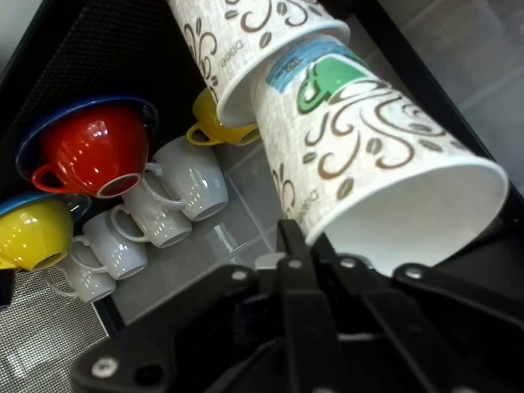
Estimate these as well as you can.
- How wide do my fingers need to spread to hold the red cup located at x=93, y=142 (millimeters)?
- Just about 91 millimeters.
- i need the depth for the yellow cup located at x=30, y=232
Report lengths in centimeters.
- It's 43.4 centimeters away.
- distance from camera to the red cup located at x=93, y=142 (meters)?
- Estimated at 0.336 meters.
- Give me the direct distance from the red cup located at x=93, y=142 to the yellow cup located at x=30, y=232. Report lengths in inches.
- Best guess: 6.5 inches.
